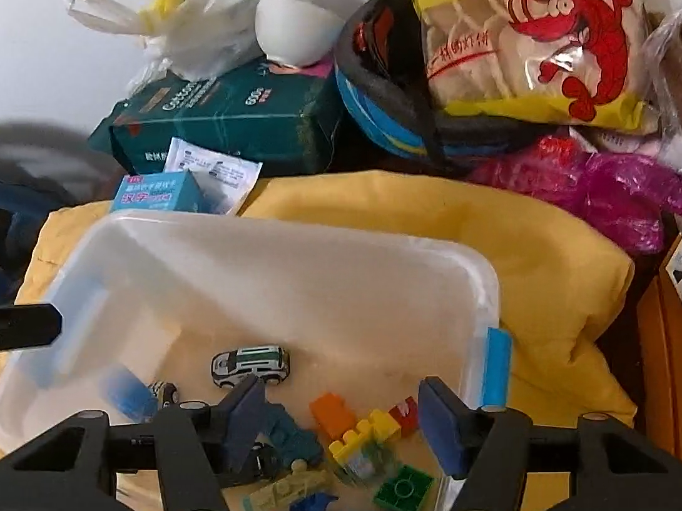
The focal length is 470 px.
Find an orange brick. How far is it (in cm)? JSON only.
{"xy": [331, 411], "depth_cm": 32.5}
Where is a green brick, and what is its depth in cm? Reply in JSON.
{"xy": [402, 493], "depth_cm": 28.1}
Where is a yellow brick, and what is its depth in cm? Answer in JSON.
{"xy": [363, 433], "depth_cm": 30.3}
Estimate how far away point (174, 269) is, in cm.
32.9
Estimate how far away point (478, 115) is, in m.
0.39
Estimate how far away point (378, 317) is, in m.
0.31
